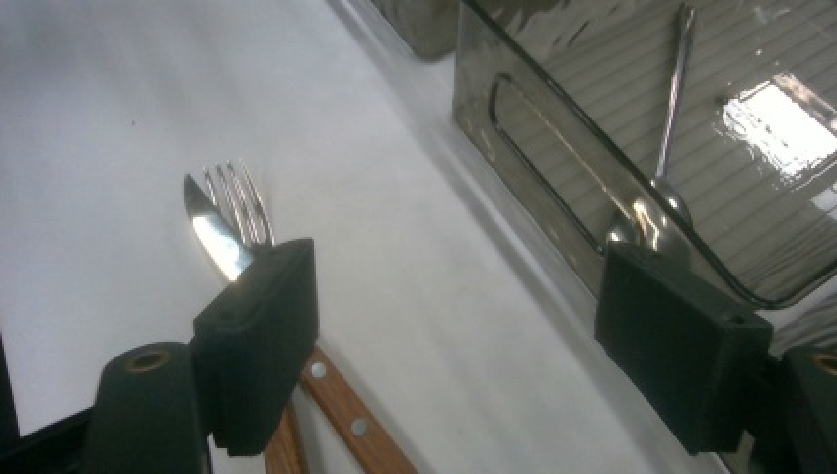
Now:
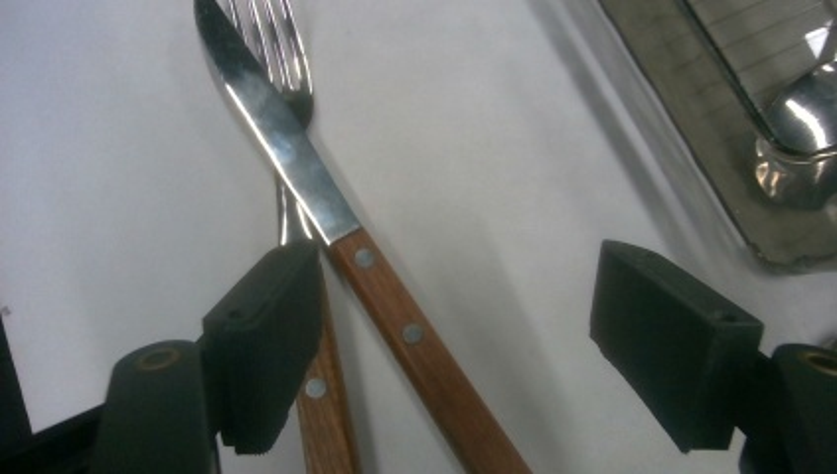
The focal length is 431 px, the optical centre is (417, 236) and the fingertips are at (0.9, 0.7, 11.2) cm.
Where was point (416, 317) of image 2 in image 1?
[363, 413]
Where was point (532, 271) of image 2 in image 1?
[454, 365]
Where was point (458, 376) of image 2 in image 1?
[398, 458]
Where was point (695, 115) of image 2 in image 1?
[564, 229]
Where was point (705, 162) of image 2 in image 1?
[574, 264]
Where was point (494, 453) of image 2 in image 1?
out of view
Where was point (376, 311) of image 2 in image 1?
[330, 412]
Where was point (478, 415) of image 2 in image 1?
out of view
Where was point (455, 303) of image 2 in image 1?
[395, 397]
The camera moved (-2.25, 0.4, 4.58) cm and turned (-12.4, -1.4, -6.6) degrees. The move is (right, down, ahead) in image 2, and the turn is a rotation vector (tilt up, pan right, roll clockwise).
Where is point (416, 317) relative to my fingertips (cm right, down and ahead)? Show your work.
Match in image 1: (363, 413)
Lens distortion: small
Without the rotation = (363, 413) rotated by (12.4, 1.4, 6.6) degrees = (363, 305)
Parallax in x = 363 − 416 = -53 px
Pixels from centre = 363 − 417 = -54 px
Depth = (focal length × move right − pixels from centre × move ahead) / parallax = (431 × (-2.25) − (-54) × 4.58) / (-53) = (-969.75 − (-247.32)) / (-53) = -722.43 / (-53) = 13.6 cm
Right of the camera = (x − centre x) × depth / focal length = (416 − 417) × 13.6 / 431 = 0.0 cm
Down from the camera = (y − centre y) × depth / focal length = (317 − 236) × 13.6 / 431 = 2.6 cm
From the fingertips = (right, down, depth) − fingertips = (0.0, 2.6, 13.6) − (0.9, 0.7, 11.2) = (-0.9, 1.9, 2.4) cm
If I closed now, would that point be between the fingertips? no
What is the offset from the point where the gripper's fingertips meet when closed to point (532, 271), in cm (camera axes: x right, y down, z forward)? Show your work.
Match in image 1: (454, 365)
Lens distortion: small
Without the rotation = (454, 365) rotated by (12.4, 1.4, 6.6) degrees = (454, 272)
Parallax in x = 454 − 532 = -78 px
Pixels from centre = 454 − 417 = 37 px
Depth = (focal length × move right − pixels from centre × move ahead) / parallax = (431 × (-2.25) − 37 × 4.58) / (-78) = (-969.75 − 169.46) / (-78) = -1139.21 / (-78) = 14.6 cm
Right of the camera = (x − centre x) × depth / focal length = (532 − 417) × 14.6 / 431 = 3.9 cm
Down from the camera = (y − centre y) × depth / focal length = (271 − 236) × 14.6 / 431 = 1.2 cm
From the fingertips = (right, down, depth) − fingertips = (3.9, 1.2, 14.6) − (0.9, 0.7, 11.2) = (3.0, 0.5, 3.4) cm
If I closed now, would that point be between the fingertips? no
